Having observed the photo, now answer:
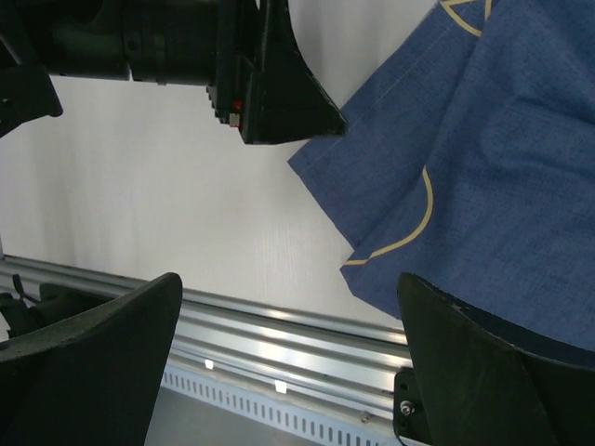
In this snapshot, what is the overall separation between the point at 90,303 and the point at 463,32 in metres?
0.60

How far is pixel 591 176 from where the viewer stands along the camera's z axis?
25.6 centimetres

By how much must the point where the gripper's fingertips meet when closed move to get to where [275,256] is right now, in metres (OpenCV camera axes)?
(-0.020, 0.013, 0.249)

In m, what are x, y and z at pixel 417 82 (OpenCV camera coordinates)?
(0.100, -0.119, 0.300)

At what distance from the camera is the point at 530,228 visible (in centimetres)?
28.1

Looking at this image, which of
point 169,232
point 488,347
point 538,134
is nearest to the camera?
point 488,347

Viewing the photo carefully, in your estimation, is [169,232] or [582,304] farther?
[169,232]

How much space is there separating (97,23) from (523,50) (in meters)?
0.28

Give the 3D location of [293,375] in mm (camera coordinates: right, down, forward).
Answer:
(-5, 171, 414)

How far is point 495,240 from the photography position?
29.3 cm

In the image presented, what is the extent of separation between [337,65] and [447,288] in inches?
8.73

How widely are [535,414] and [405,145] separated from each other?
10.76 inches

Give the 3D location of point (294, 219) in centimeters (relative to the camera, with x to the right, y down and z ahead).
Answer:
(-0.3, -0.7, 37.9)

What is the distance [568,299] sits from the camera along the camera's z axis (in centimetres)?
27.9

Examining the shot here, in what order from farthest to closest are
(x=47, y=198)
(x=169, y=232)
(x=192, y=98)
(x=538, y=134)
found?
(x=47, y=198), (x=169, y=232), (x=192, y=98), (x=538, y=134)

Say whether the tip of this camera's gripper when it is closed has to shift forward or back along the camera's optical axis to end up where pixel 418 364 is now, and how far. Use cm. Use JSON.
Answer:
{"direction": "back", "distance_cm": 2.4}

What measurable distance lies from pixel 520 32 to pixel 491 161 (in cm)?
9.1

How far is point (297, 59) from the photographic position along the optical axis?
0.24 metres

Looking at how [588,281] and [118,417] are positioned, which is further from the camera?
[588,281]

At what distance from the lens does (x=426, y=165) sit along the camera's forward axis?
1.010 feet

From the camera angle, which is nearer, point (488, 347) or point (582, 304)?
point (488, 347)

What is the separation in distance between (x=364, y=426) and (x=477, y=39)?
0.37 m

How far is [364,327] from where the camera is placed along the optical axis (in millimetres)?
366

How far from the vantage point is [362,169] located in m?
0.34

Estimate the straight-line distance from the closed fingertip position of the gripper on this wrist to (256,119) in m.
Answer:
0.13

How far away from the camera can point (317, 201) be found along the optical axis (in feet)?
1.19

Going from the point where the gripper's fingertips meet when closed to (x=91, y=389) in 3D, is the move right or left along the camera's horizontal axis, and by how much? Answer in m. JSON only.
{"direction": "left", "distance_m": 0.044}
